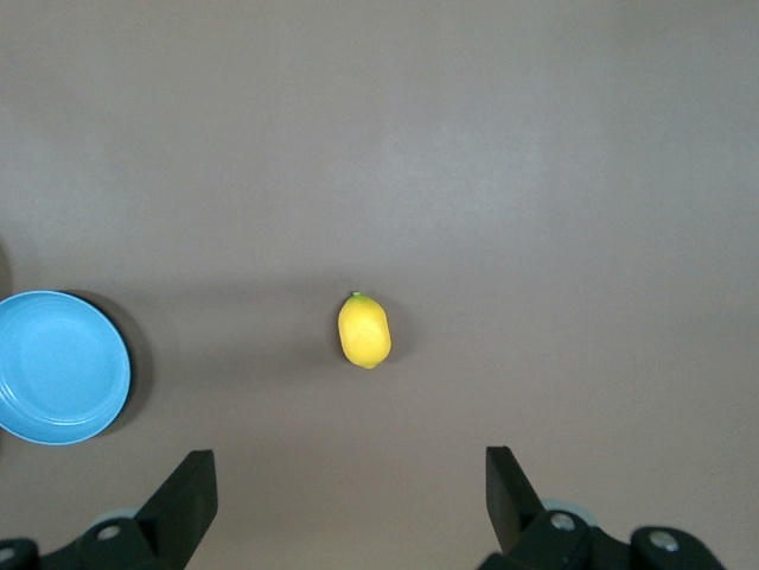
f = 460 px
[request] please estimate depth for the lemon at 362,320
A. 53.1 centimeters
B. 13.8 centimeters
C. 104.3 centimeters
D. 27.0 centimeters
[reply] A.
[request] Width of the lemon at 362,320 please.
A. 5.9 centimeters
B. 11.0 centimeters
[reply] A.
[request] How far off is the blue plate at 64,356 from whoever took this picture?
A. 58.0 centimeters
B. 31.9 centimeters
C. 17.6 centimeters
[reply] A.
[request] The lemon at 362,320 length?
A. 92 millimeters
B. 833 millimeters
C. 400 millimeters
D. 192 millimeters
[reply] A.
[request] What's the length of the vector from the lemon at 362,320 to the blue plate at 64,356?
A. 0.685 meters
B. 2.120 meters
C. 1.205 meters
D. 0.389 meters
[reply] D.
